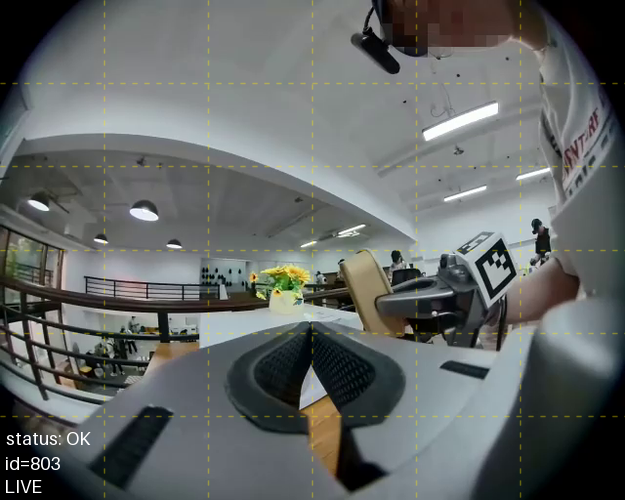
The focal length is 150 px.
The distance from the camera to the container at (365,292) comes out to 0.20 m.
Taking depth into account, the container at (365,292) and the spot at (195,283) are 6.19 m apart.
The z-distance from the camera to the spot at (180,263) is 4.16 m.
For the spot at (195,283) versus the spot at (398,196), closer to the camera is the spot at (398,196).
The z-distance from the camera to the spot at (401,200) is 3.94 m.
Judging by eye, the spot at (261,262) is 5.79 m from the camera.
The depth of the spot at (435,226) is 4.24 m.
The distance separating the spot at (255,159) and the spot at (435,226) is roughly 5.77 m.
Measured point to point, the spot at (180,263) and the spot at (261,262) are 3.04 m apart.
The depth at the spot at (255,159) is 1.08 m.
